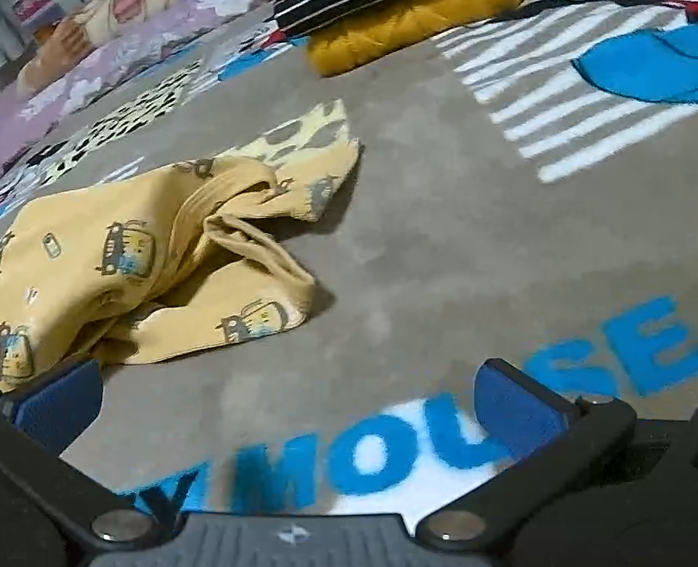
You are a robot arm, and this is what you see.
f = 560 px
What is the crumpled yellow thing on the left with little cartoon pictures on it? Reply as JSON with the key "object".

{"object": "garment"}

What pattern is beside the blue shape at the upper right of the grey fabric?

There are white stripes beside it.

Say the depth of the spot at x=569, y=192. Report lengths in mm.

208mm.

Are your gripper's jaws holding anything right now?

No, they're empty.

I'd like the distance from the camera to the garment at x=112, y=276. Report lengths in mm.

The garment at x=112, y=276 sits about 244mm away.

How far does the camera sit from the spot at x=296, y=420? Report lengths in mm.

Around 189mm.

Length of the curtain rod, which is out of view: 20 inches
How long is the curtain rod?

The curtain rod is 20 inches long.

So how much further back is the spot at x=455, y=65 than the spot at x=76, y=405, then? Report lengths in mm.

241mm more distance.

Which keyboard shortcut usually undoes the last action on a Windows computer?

Ctrl+Z

